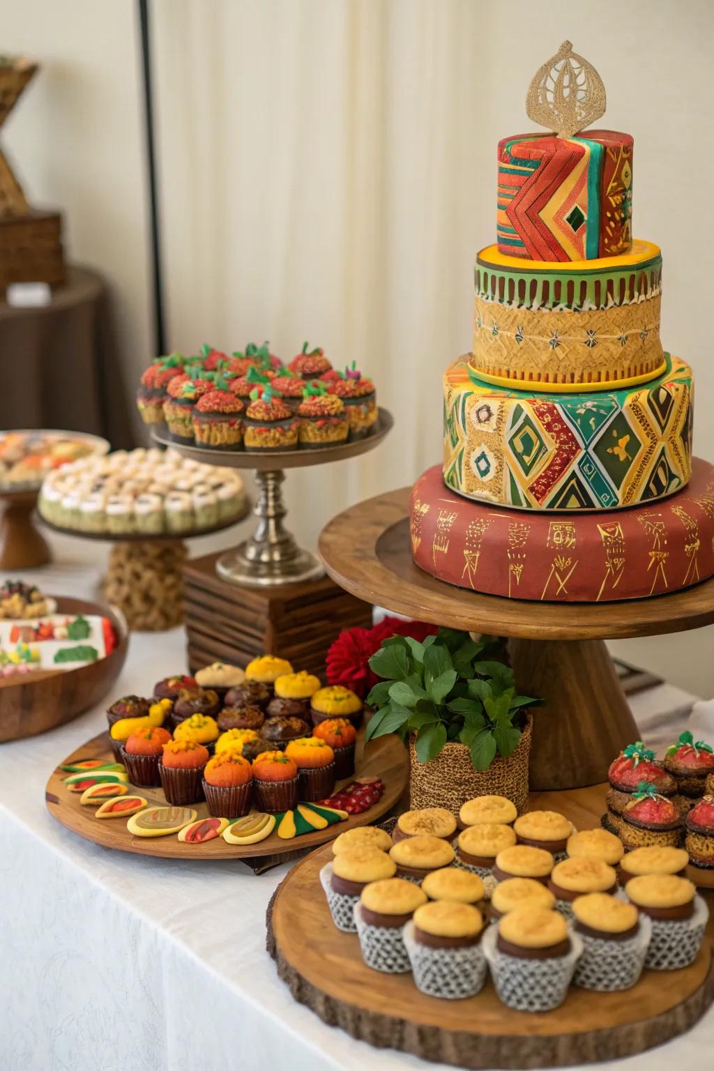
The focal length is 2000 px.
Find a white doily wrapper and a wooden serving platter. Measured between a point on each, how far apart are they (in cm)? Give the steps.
White doily wrapper: pixel (530, 975), depth ~ 158.5 cm
Wooden serving platter: pixel (170, 846), depth ~ 185.9 cm
Difference across the image ~ 31.6 cm
Depth difference = 185.9 - 158.5 = 27.4 cm
Straight-line distance = sqrt(difference across the image**2 + depth difference**2) = sqrt(31.6**2 + 27.4**2) = 41.8 cm
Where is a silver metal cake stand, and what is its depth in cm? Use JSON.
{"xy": [271, 509], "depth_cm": 226.9}
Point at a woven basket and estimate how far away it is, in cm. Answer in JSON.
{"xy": [467, 779], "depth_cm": 187.4}
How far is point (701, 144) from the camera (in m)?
2.32
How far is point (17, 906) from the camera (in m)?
1.97
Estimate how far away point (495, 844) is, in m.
1.71
